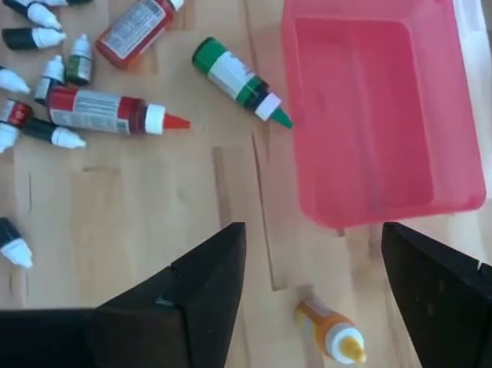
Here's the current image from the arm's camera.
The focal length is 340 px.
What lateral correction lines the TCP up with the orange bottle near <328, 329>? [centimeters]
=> Right: 2.0 centimeters
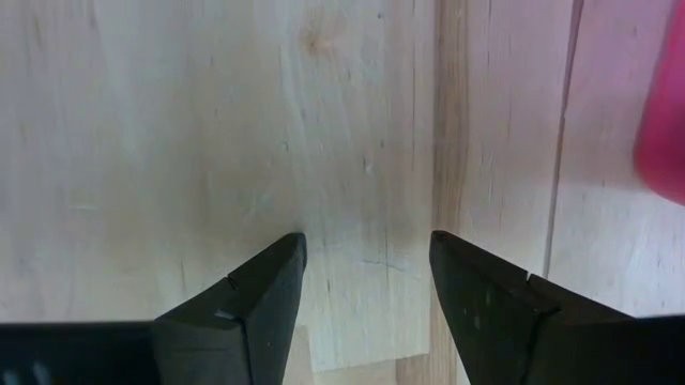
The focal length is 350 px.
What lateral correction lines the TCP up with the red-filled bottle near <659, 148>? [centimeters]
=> Right: 9.4 centimeters
